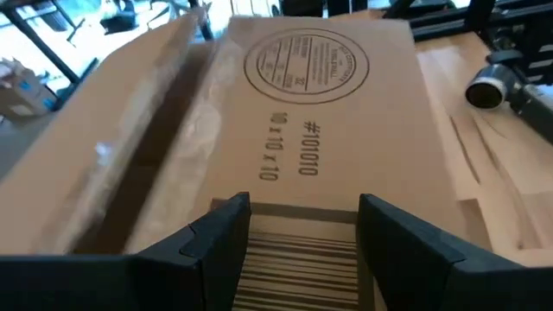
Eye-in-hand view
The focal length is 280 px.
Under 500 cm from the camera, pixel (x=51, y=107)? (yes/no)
yes
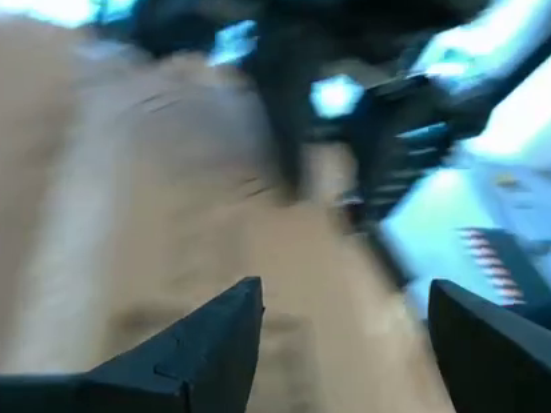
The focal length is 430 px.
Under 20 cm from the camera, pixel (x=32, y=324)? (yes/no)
no
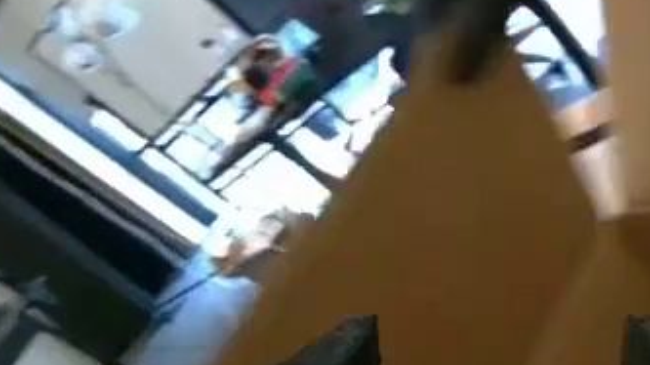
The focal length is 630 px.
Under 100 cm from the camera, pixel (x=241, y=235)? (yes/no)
no
